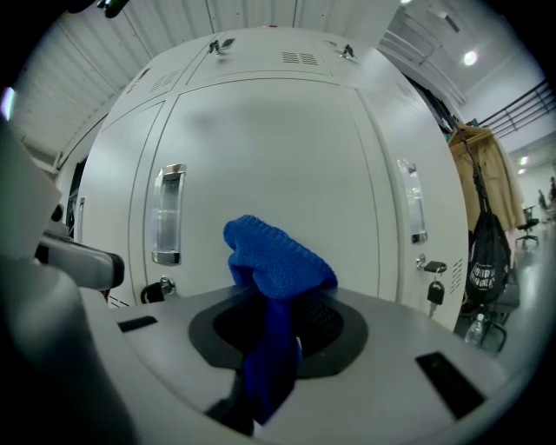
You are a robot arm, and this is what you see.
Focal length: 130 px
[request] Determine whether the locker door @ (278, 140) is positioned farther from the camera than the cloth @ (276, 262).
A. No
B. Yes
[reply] B
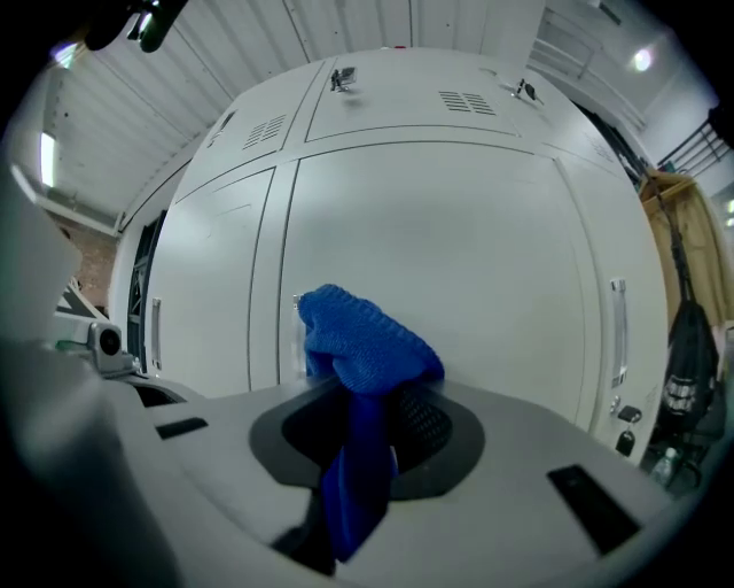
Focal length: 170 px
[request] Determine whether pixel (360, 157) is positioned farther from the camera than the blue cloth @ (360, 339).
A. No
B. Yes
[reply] B
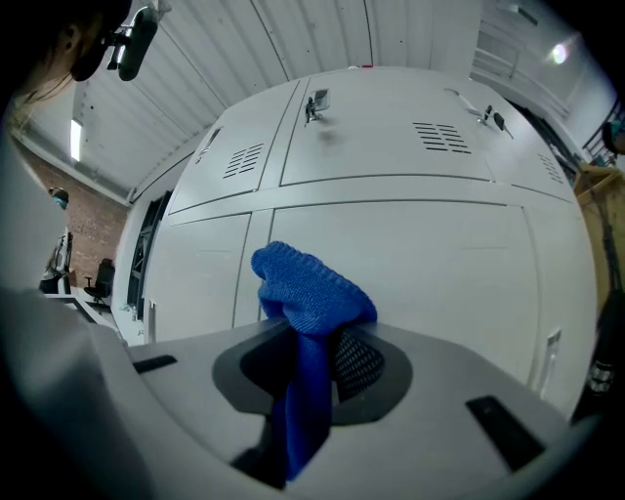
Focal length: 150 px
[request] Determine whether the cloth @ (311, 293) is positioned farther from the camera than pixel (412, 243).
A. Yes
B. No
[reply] B
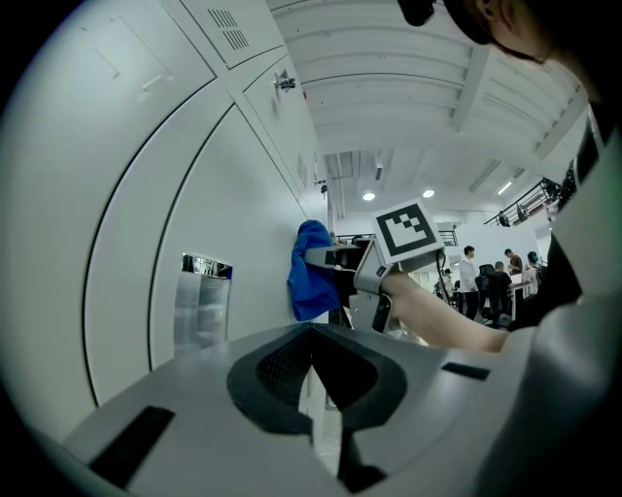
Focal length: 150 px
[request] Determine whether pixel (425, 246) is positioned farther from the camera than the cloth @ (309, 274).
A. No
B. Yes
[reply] A
